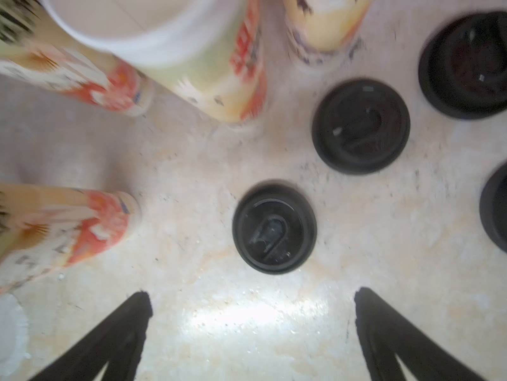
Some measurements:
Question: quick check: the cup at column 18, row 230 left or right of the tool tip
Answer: left

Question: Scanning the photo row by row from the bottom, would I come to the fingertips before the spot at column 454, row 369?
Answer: no

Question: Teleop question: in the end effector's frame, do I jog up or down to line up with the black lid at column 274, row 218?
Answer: down

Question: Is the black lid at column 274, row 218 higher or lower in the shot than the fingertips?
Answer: higher

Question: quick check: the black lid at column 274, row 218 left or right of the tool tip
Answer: right

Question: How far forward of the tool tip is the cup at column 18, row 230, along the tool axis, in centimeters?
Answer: 4.9

